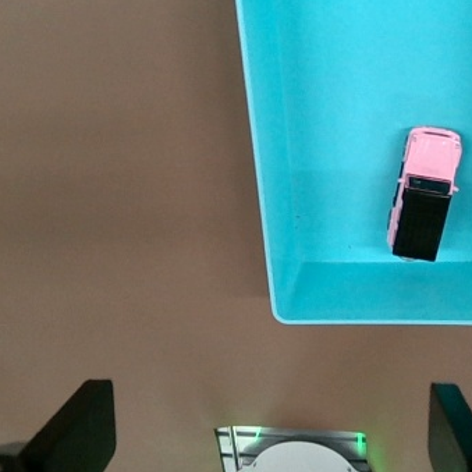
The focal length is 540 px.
(1) To aim straight at the turquoise bin at (372, 41), how far up or down in the tool frame should the gripper travel in centimetres?
Solution: 16.7 cm up
(2) How far should the end effector advance along its axis to be level with the turquoise bin at (372, 41) in centimetres?
Solution: 35.6 cm
(3) If you want to line up with the turquoise bin at (372, 41), is it a left or a right move?
Solution: right
